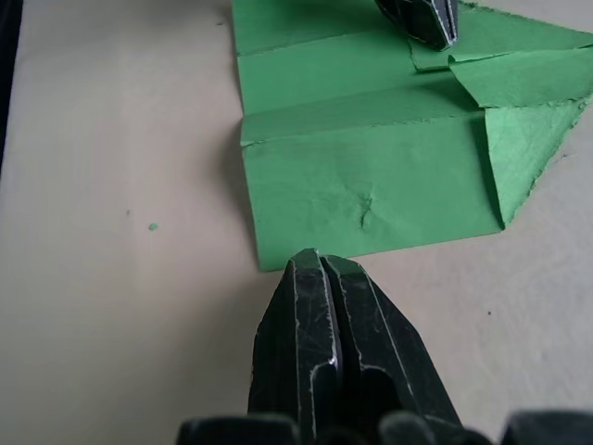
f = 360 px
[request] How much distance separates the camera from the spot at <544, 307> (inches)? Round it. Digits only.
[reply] 4
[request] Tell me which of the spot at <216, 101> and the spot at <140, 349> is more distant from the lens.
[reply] spot at <216, 101>
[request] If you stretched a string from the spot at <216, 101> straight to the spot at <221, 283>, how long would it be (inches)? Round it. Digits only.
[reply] 3
